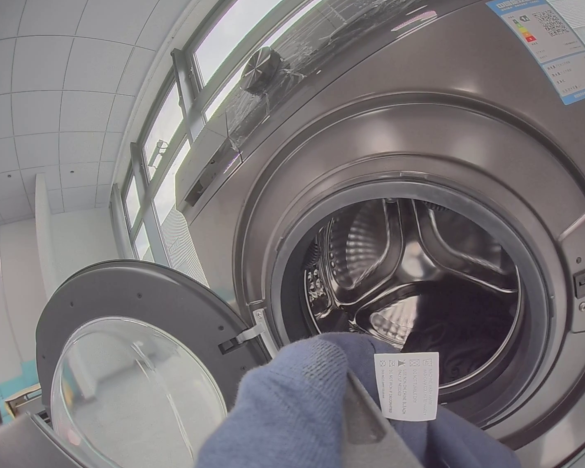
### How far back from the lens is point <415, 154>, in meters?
0.156 m

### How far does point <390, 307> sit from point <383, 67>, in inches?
19.1 in

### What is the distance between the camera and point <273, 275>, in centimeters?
27.2 cm

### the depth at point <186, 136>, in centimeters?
167.5 cm

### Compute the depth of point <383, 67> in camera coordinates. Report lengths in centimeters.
14.9 cm

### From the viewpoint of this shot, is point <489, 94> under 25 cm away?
yes

